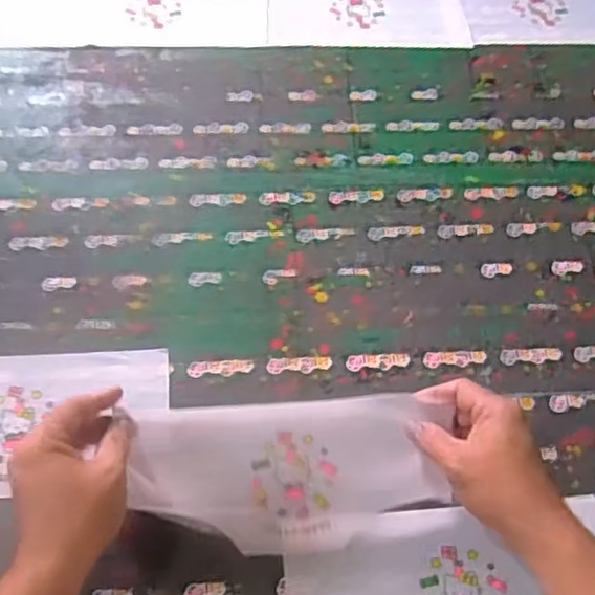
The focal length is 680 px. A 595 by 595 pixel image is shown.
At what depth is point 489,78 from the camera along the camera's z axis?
88.1 cm

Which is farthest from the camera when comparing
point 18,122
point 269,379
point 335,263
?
point 18,122

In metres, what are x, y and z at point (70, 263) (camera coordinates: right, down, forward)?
(-0.236, -0.035, 0.711)

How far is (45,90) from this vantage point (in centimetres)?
83.5

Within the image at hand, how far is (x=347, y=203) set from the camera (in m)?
0.764

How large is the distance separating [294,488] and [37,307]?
12.56 inches

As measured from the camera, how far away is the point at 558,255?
74.0 cm

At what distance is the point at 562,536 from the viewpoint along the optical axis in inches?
17.97

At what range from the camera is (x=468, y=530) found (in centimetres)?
58.2

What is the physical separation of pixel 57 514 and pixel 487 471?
1.012ft

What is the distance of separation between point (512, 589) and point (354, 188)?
44.4 centimetres

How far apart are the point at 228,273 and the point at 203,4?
43.1 cm

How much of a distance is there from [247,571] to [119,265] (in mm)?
336

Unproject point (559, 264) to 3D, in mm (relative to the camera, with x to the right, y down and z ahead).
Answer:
(282, -35, 733)

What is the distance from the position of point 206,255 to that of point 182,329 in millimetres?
90

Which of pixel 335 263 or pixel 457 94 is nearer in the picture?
pixel 335 263

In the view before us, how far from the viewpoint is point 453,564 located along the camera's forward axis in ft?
1.864

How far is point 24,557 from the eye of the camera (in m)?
0.452

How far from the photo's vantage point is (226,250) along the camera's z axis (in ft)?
2.365

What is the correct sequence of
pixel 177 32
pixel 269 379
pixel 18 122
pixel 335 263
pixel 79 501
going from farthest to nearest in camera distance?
pixel 177 32 > pixel 18 122 > pixel 335 263 > pixel 269 379 > pixel 79 501

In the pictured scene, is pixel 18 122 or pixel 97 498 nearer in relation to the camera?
pixel 97 498

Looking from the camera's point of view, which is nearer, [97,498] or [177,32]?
[97,498]

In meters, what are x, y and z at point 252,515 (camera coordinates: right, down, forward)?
(-0.038, 0.188, 0.574)
